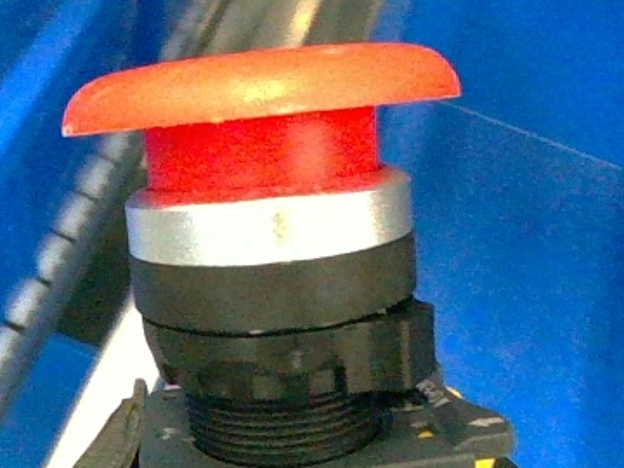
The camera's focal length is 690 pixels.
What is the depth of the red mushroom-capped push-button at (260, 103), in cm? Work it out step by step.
Actual span ≈ 1.4 cm
Opposite edges: (256, 51), (269, 196)
Span in pixels = √((269 − 256)² + (196 − 51)²) = 146 px
Depth = focal length × actual span / span in pixels = 690 × 1.4 / 146 = 6.6 cm
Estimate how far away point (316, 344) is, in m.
0.07
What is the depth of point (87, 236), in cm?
48.3
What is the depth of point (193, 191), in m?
0.07
